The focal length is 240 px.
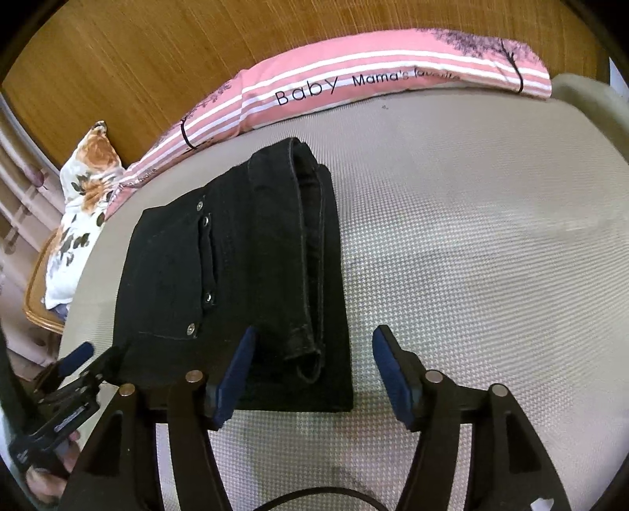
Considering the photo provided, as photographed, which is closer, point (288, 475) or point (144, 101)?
point (288, 475)

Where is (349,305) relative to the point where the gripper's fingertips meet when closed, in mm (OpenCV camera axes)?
(23, -11, 28)

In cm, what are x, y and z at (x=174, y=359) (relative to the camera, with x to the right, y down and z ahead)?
(-10.3, 6.9, 15.1)

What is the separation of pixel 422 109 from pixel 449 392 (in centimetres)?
32.2

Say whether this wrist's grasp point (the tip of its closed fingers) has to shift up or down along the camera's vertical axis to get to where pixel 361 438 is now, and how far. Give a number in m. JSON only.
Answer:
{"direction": "down", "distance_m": 0.062}

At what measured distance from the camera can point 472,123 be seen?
8.06 inches

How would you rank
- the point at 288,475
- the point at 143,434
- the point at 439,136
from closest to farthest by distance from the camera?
1. the point at 143,434
2. the point at 288,475
3. the point at 439,136

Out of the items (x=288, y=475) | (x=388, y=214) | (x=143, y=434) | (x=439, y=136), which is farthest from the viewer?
(x=439, y=136)

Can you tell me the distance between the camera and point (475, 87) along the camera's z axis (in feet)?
0.80

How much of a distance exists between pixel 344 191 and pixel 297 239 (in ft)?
0.32

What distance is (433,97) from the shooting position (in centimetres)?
25.4

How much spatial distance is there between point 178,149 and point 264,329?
0.43 meters

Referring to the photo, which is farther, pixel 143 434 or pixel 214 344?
pixel 214 344

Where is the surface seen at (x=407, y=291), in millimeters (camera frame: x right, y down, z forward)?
(61, 16, 148)

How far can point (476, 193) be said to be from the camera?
0.533 feet

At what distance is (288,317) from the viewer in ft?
0.39

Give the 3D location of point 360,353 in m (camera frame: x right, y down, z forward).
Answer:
(0.029, 0.053, 0.139)

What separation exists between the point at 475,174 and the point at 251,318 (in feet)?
0.71

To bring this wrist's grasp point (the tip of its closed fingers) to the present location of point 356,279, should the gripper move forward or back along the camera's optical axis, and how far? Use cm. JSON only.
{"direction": "forward", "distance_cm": 3.5}

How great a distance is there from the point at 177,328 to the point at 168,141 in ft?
1.30

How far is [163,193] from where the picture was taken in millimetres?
368

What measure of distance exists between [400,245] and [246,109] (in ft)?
1.03

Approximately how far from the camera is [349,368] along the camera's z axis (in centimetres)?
13.0

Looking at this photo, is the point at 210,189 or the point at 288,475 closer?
the point at 288,475

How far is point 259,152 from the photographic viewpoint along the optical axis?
16.3cm

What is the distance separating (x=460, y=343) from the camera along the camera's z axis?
0.12m

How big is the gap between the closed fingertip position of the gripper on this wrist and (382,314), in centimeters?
4.7
